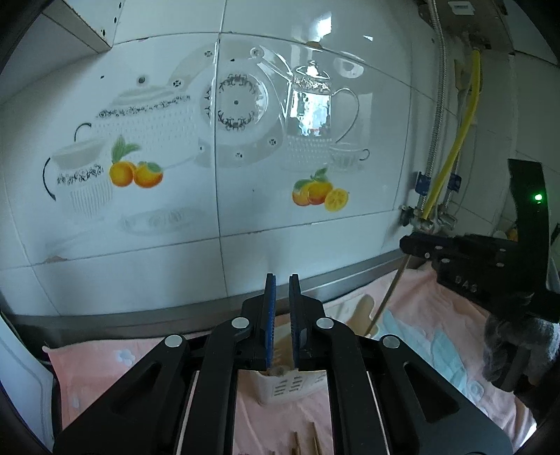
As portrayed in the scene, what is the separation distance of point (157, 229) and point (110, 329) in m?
0.199

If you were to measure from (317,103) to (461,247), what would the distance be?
0.776 feet

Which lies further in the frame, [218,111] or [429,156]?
[429,156]

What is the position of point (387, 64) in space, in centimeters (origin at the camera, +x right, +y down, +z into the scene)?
(17.2, -26.3, 24.5)

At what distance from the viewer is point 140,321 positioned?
252mm

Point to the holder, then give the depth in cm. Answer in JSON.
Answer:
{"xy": [291, 389], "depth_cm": 23.1}

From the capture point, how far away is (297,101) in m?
0.230

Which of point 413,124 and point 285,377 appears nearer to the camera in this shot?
point 285,377

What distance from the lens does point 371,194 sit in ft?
1.143

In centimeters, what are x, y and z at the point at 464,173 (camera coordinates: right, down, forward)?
(54.2, -15.8, 45.6)

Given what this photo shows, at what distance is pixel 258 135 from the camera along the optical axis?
232 millimetres

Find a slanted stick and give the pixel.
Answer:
(387, 298)

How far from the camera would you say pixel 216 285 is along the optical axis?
30.2 centimetres

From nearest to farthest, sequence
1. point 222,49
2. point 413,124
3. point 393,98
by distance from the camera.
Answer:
point 222,49 < point 393,98 < point 413,124

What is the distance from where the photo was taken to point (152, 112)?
0.171m

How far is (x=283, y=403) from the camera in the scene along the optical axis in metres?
0.253

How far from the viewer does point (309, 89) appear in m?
0.228

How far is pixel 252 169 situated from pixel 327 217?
0.475 feet

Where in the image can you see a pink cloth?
(105, 361)

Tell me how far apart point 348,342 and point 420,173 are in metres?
0.424
